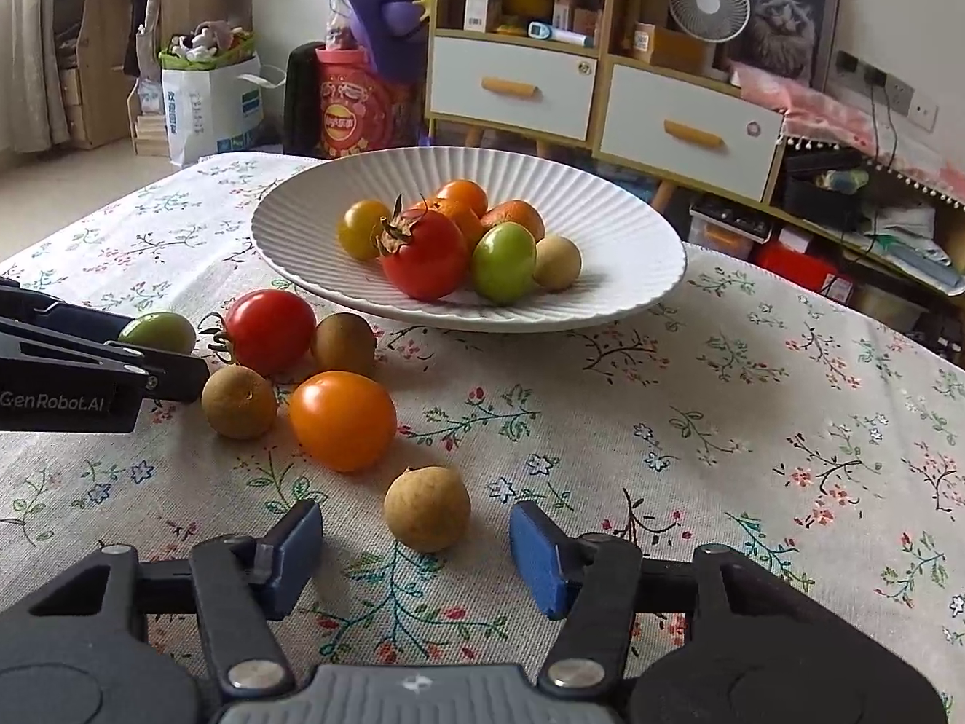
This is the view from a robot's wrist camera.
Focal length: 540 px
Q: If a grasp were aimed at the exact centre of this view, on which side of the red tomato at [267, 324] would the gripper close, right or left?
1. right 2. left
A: 1
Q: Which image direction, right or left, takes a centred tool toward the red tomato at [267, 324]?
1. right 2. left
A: 2
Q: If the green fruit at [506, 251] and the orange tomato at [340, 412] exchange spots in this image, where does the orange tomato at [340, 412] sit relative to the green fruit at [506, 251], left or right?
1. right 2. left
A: 1
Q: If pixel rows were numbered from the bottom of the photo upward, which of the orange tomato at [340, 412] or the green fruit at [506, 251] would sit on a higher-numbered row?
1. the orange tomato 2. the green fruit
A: 2
